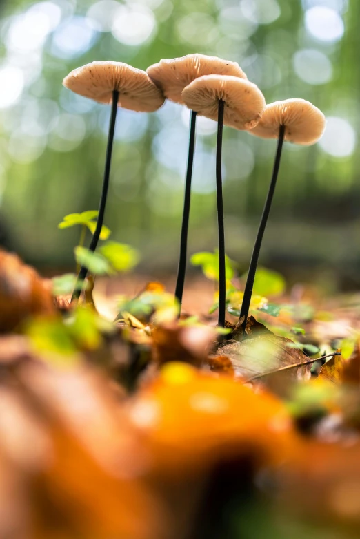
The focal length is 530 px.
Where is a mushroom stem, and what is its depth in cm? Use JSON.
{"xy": [220, 217], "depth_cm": 19.7}
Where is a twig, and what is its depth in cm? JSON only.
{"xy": [291, 367], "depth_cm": 15.6}
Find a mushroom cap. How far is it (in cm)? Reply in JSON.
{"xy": [118, 80], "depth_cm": 20.7}
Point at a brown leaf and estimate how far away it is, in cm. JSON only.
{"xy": [267, 360], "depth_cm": 14.5}
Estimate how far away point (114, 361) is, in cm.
12.4
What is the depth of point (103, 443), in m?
0.10
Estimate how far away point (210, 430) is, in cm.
10.1
